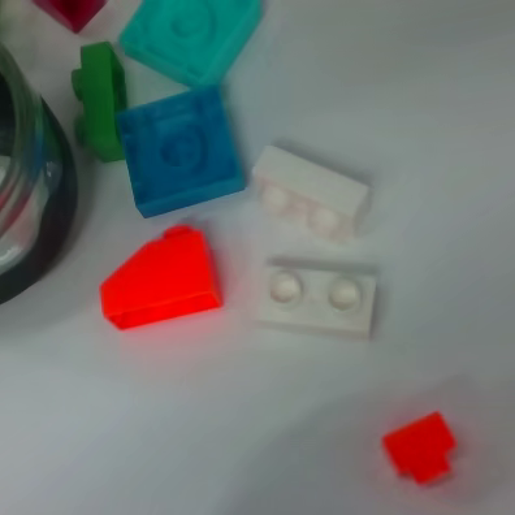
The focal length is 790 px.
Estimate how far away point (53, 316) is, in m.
0.237
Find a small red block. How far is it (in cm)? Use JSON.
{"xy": [420, 446], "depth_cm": 19.8}
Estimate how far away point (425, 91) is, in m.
0.234
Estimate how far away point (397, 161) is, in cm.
23.0
